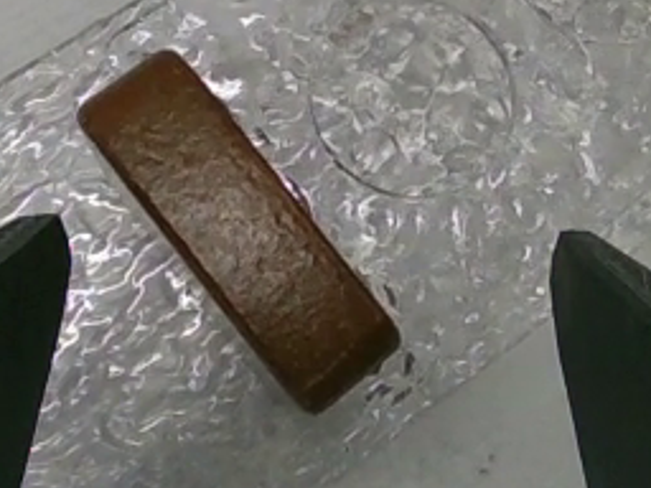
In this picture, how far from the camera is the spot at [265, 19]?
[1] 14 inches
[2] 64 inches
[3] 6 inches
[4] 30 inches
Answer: 3
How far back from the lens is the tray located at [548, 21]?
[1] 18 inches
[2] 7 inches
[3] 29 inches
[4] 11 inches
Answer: 2
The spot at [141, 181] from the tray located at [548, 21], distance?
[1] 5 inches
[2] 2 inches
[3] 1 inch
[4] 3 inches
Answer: 4
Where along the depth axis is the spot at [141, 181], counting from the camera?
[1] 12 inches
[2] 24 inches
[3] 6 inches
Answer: 3
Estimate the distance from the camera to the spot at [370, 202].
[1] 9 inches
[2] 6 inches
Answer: 2
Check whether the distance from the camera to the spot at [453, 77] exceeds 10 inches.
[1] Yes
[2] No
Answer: 2
